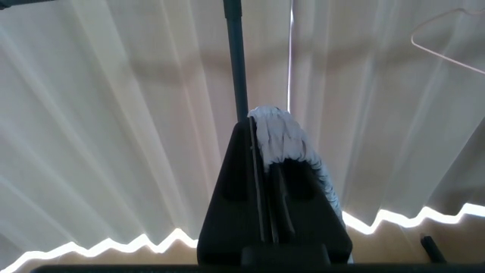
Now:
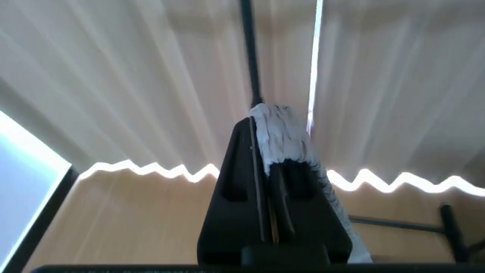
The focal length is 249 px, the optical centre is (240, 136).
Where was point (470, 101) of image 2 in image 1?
[429, 131]
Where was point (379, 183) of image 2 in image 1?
[360, 225]
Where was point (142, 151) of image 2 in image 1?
[93, 224]
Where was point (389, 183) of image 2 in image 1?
[369, 224]
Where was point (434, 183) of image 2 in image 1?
[409, 217]
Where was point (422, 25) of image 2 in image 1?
[381, 64]
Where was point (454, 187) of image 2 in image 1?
[427, 218]
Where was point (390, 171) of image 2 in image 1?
[369, 210]
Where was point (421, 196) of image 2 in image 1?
[402, 231]
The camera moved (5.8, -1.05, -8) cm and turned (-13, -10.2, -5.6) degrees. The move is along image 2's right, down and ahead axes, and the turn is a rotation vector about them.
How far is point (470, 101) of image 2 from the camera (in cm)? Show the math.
Match in image 1: (429, 131)
Lens distortion: small
Corrected for the turn = (429, 131) rotated by (13, 10.2, 5.6) degrees = (520, 92)
Parallax in x = 520 - 470 = 50 px
Pixels from centre = 520 - 240 = 280 px
Depth = (focal length * move right - pixels from centre * move ahead) / parallax = (249 * 5.8 - 280 * (-8)) / 50 = (1444.2 - (-2240)) / 50 = 3684.2 / 50 = 73.7 cm
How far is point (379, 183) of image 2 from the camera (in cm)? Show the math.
Match in image 1: (360, 225)
Lens distortion: small
Corrected for the turn = (360, 225) rotated by (13, 10.2, 5.6) degrees = (403, 185)
Parallax in x = 403 - 379 = 24 px
Pixels from centre = 403 - 240 = 163 px
Depth = (focal length * move right - pixels from centre * move ahead) / parallax = (249 * 5.8 - 163 * (-8)) / 24 = (1444.2 - (-1304)) / 24 = 2748.2 / 24 = 114.5 cm
